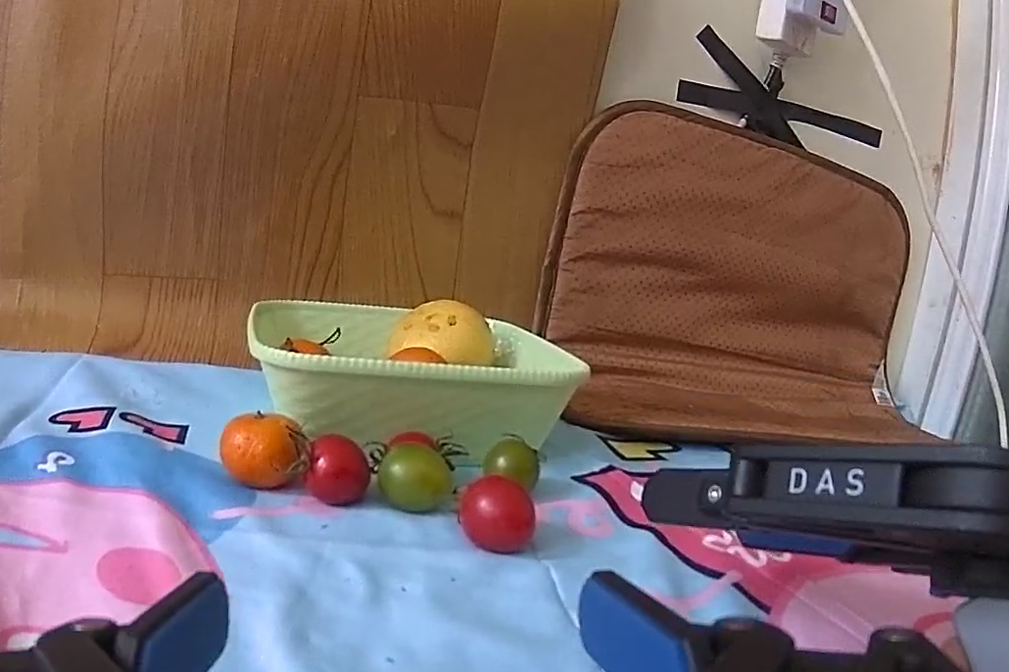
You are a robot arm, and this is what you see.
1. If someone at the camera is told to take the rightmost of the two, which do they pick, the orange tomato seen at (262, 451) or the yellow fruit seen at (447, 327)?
The yellow fruit.
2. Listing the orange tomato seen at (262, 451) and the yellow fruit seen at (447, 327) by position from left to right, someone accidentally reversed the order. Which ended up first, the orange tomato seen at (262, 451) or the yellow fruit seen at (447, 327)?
The yellow fruit.
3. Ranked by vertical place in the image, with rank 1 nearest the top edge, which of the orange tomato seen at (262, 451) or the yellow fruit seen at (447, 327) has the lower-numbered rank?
The yellow fruit.
